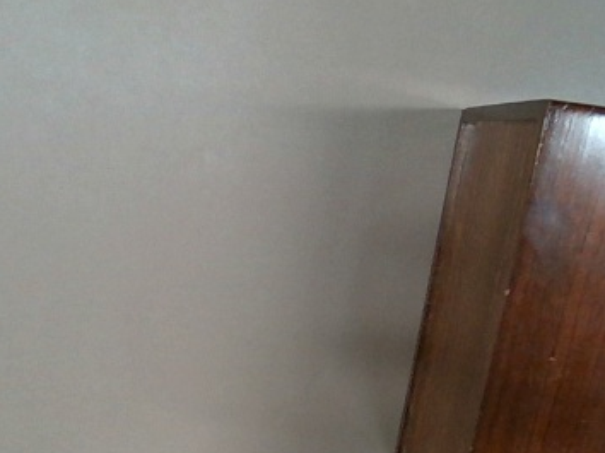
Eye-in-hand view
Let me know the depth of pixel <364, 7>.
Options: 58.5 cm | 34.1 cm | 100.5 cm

58.5 cm

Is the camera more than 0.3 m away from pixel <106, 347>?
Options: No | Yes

Yes

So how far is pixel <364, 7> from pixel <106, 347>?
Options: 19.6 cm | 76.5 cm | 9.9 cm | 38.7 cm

38.7 cm

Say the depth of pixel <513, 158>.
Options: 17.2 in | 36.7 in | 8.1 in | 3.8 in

17.2 in

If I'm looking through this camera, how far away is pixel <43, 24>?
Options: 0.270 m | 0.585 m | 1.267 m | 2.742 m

0.585 m

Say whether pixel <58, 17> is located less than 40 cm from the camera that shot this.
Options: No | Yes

No

